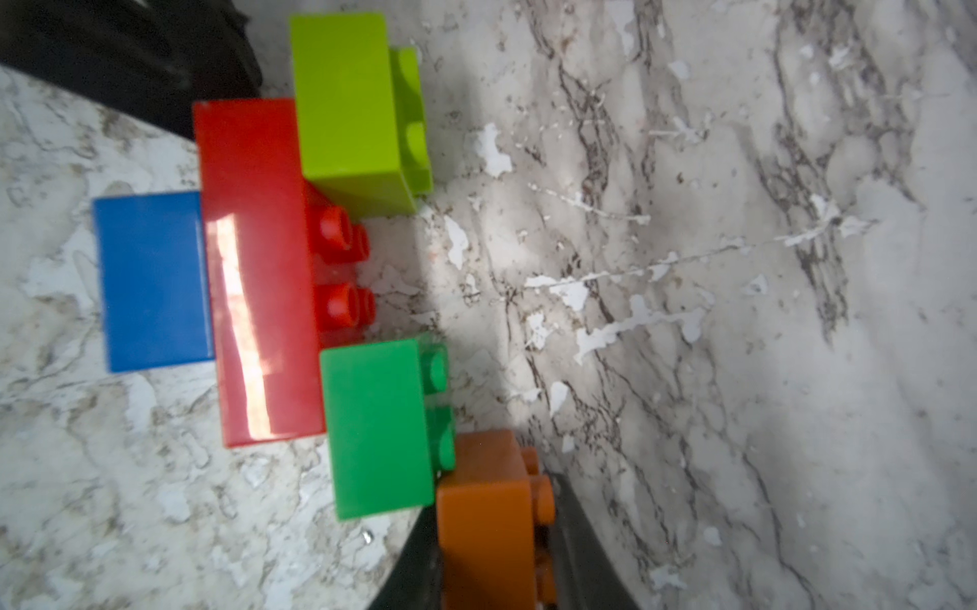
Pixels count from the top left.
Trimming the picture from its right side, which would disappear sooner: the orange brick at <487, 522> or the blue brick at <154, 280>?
the orange brick

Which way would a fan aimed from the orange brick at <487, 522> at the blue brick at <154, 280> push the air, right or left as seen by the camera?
left

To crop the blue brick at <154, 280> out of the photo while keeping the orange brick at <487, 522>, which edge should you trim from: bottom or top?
top

